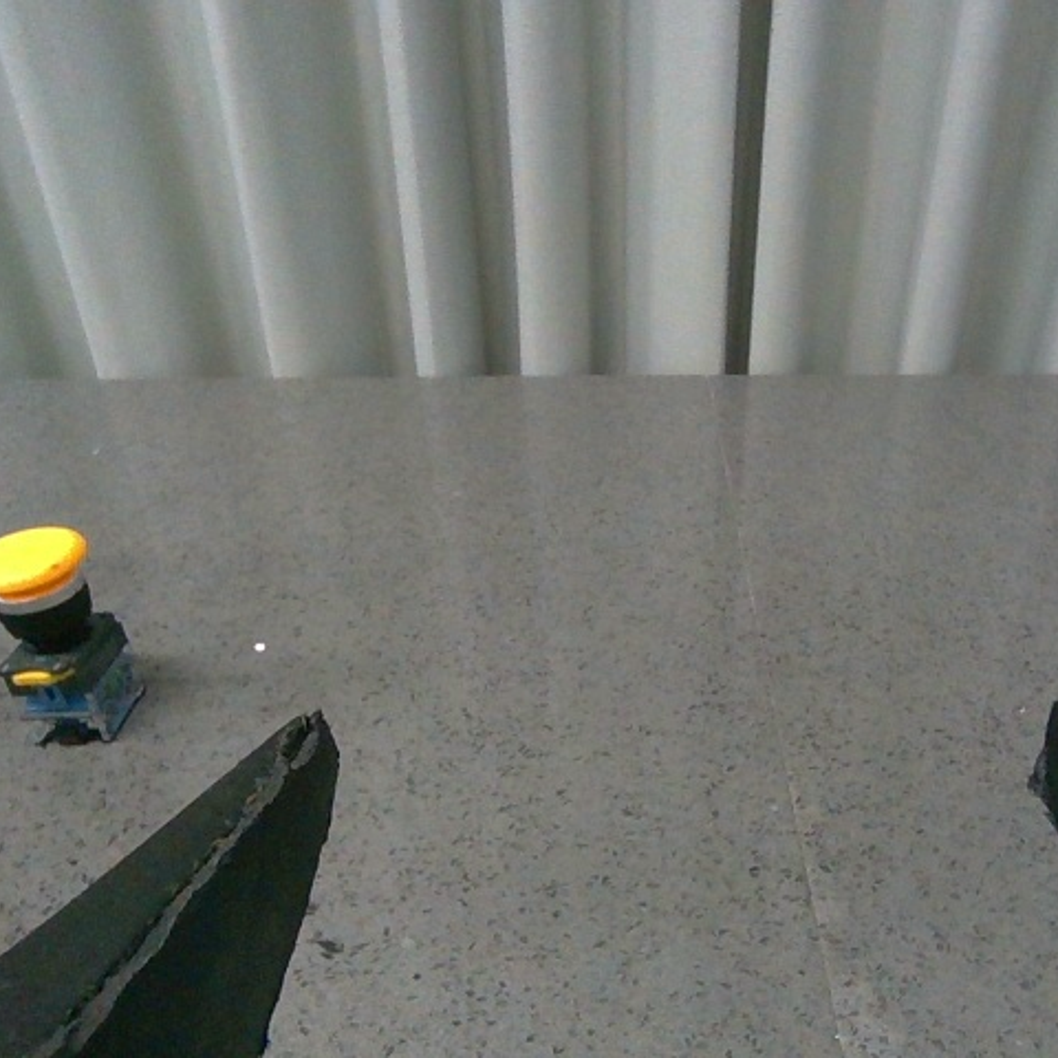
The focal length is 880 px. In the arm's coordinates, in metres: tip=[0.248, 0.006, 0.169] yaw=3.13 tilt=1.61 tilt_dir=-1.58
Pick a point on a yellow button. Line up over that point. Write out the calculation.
Yellow button: pixel (29, 563)
Where the gripper would land: below the image
Offset right in the image ≈ -0.207 m
Offset up in the image ≈ 0.186 m
Image right, in the arm's axes = (cos(yaw), sin(yaw)) = (cos(3.13), sin(3.13)) = (-1.000, 0.012)
Image up, in the arm's axes = (-sin(yaw), cos(yaw)) = (-0.012, -1.000)
Move = offset right · image right + offset up · image up = -0.207 · (-1.000, 0.012) + 0.186 · (-0.012, -1.000) = (0.205, -0.188) m
Target = tip + move = (0.248, 0.006) + (0.205, -0.188) = (0.453, -0.182) m
Distance to move = √(0.205² + (-0.188)²) = 0.278 m
Lined up before moving (within 0.02 m)? 0.278 ≥ 0.02, so no
